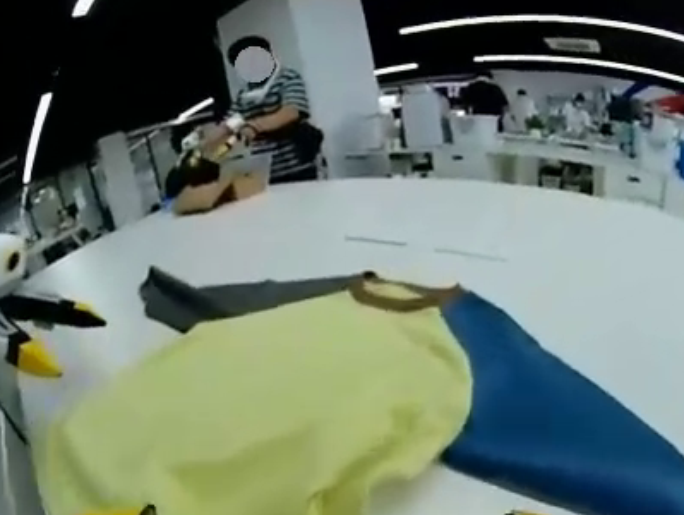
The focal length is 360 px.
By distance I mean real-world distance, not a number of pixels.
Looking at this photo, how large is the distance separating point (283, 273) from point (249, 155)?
1.311 m

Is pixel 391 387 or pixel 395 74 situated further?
pixel 395 74

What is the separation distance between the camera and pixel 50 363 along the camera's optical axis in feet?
0.767

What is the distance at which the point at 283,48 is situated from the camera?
2717 mm

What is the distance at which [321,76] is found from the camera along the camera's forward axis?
2.808 m

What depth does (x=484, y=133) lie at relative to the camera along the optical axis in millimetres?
2318

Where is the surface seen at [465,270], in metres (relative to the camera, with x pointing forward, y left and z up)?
(0.459, -0.161, -0.012)

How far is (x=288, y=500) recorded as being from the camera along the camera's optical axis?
0.581 feet

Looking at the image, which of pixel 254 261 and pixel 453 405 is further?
pixel 254 261

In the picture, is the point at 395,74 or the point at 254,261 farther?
the point at 395,74

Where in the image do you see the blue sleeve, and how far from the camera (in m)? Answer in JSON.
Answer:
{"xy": [614, 469], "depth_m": 0.148}

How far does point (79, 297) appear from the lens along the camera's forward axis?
0.667 metres

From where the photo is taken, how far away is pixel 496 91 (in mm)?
3944

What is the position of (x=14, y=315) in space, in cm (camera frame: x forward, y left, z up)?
(27.0, 34.9, -3.5)

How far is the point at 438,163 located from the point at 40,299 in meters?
2.455

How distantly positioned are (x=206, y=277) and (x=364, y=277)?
0.284 metres

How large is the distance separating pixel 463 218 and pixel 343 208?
1.035ft

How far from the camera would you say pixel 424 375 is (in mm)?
269
